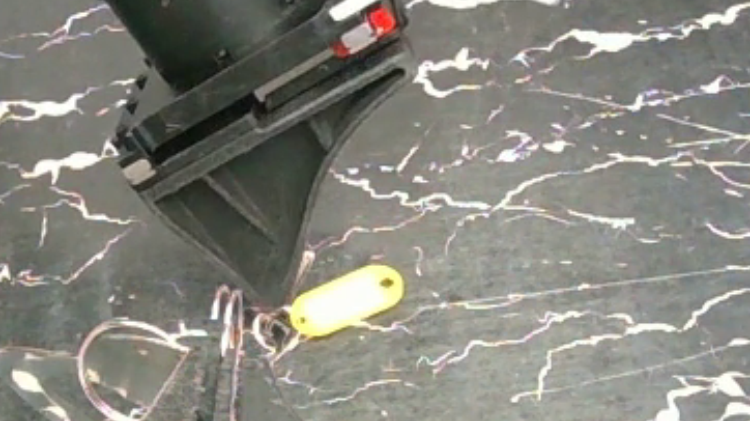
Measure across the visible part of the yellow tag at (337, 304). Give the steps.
Real size ~ 5.0 cm
Edge pixels: (292, 325), (400, 277)
Apparent size = sqrt((400 - 292)**2 + (325 - 277)**2) = 118 px
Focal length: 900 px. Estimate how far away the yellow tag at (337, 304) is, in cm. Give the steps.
Depth = focal length * real size / apparent size = 900 * 5.0 / 118 = 38.1 cm
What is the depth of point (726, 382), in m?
0.35
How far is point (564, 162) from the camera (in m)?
0.40
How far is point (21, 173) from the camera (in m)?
0.41
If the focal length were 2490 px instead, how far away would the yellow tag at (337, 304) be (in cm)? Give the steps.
Depth = focal length * real size / apparent size = 2490 * 5.0 / 118 = 105.5 cm
